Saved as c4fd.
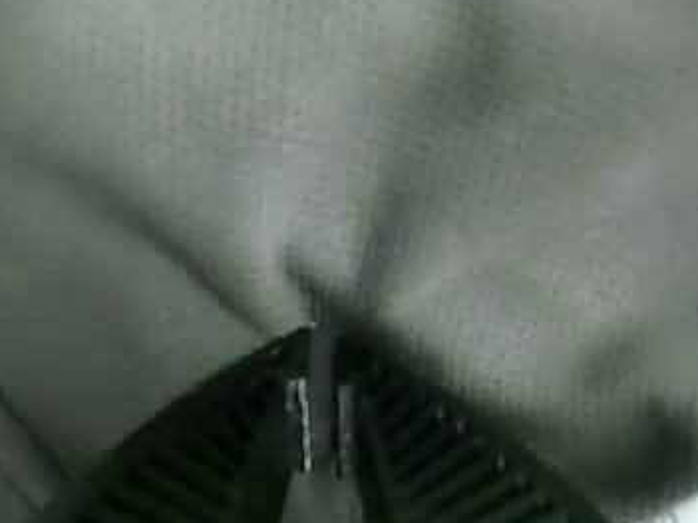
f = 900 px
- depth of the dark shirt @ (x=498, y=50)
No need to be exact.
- About 123 mm
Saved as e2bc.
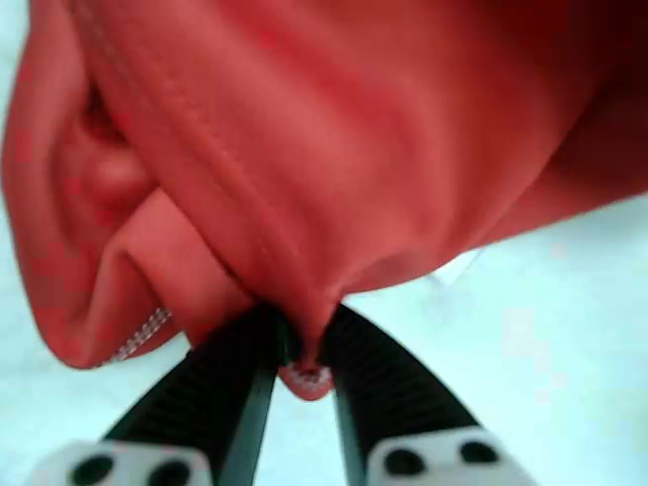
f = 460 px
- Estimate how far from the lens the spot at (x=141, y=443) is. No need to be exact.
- About 77 mm
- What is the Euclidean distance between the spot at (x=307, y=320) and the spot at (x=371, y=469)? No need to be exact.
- About 51 mm
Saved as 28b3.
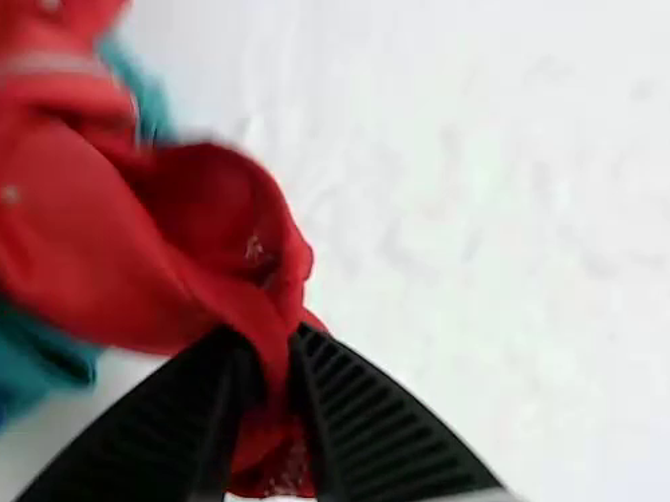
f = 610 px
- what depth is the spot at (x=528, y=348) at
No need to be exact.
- About 264 mm
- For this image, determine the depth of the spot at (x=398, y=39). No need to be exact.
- About 260 mm
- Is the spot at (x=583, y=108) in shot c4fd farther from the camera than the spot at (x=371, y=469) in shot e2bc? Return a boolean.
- True
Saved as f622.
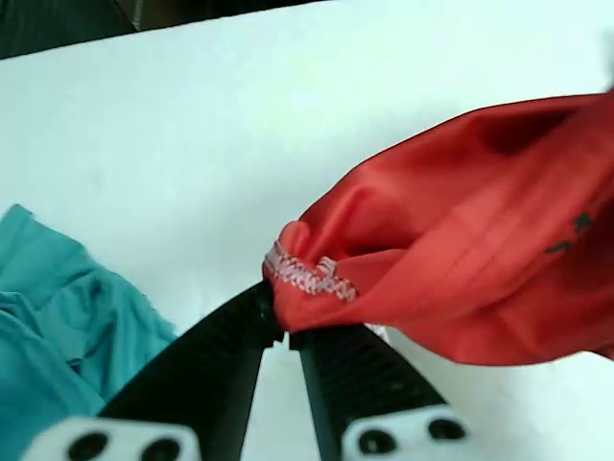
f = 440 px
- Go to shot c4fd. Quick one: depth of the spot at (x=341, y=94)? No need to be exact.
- About 125 mm
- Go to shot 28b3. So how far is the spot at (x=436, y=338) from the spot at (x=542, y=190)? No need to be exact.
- About 76 mm
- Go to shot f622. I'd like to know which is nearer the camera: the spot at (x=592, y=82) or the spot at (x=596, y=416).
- The spot at (x=596, y=416)
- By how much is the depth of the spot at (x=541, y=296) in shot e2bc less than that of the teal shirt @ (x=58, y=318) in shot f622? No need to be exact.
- 186 mm
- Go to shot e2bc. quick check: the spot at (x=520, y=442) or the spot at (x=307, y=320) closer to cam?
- The spot at (x=307, y=320)
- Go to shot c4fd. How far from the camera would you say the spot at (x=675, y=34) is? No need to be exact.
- About 126 mm
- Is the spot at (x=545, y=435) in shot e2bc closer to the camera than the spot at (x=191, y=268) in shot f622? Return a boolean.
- True
